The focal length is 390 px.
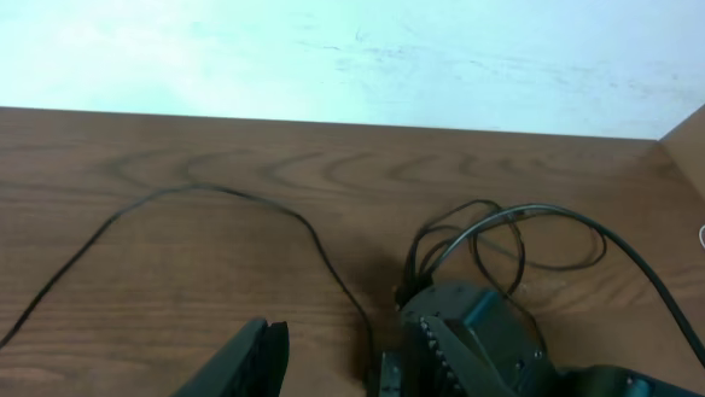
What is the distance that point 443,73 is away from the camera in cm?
61.0

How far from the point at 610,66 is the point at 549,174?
0.203 meters

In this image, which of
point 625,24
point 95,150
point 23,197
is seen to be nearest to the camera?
point 23,197

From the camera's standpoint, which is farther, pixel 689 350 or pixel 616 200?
pixel 616 200

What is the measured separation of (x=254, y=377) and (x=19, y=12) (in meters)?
0.550

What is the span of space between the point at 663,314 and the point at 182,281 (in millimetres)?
698

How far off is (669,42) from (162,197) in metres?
0.822

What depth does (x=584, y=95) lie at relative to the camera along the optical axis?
0.721 m

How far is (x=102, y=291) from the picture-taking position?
414mm

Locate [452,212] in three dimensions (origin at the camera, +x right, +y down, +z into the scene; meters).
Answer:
(0.154, 0.022, 0.611)

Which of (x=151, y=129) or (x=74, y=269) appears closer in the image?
(x=74, y=269)

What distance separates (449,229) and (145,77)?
476mm

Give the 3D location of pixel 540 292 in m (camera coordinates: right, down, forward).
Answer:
(0.271, 0.136, 0.568)

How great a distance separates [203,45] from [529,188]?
1.853 ft

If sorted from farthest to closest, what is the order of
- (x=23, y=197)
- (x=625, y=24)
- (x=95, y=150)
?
(x=625, y=24) > (x=95, y=150) > (x=23, y=197)

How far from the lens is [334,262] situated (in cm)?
50.9

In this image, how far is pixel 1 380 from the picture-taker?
34.9 cm

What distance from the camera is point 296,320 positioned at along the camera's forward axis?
0.453 metres

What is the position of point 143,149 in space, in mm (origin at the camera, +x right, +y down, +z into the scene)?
(-286, -68, 528)

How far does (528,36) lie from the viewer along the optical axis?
0.584 meters

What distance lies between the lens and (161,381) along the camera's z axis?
1.255 ft

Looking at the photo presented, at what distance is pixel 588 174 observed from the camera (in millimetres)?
758

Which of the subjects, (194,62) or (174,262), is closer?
(174,262)
